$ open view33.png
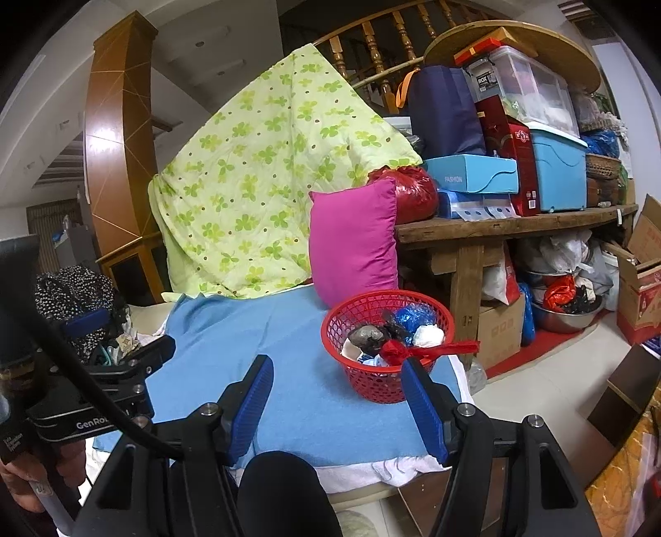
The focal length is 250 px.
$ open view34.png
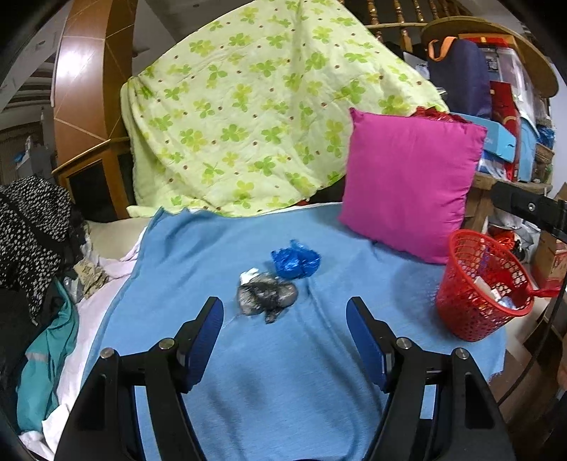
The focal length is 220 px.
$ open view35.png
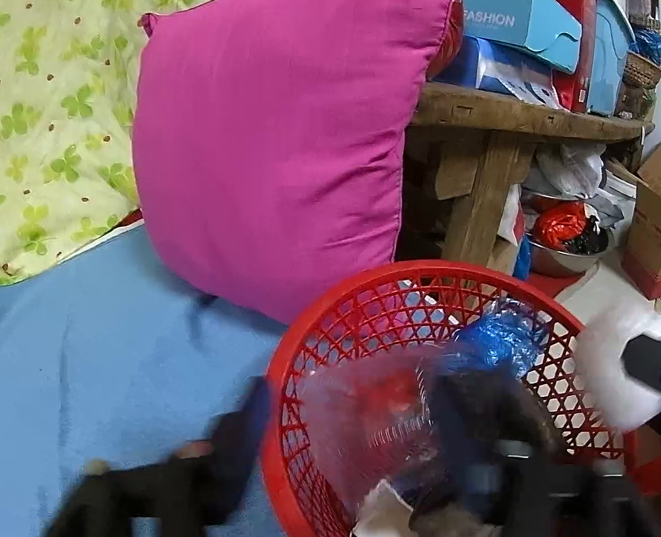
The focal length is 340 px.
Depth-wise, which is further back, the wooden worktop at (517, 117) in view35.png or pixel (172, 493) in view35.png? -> the wooden worktop at (517, 117) in view35.png
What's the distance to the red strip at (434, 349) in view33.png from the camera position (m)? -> 0.343 metres
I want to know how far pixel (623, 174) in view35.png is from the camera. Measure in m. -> 1.139 metres
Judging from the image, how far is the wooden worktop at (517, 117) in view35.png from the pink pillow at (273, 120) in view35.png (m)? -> 0.321 metres
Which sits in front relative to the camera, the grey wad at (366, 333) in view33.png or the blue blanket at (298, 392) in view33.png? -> the grey wad
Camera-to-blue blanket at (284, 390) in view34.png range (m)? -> 0.269 metres
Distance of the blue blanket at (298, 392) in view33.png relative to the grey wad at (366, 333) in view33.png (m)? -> 0.214 metres
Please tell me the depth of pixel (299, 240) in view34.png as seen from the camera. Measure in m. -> 0.631 metres
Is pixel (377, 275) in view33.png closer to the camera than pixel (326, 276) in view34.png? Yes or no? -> no
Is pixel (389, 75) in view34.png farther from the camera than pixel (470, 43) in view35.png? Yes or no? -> yes
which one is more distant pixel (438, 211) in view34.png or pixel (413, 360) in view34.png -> pixel (438, 211) in view34.png
